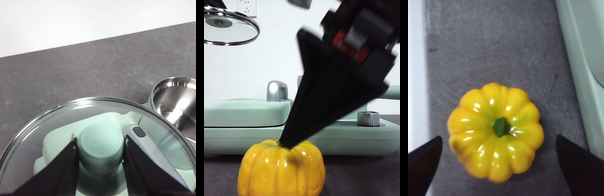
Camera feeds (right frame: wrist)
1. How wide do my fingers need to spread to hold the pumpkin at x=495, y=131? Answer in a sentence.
To grasp the pumpkin at x=495, y=131, the gripper must open about 75 mm.
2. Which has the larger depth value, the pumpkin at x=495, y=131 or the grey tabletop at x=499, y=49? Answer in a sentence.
For the pumpkin at x=495, y=131 versus the grey tabletop at x=499, y=49, the deeper object is the grey tabletop.
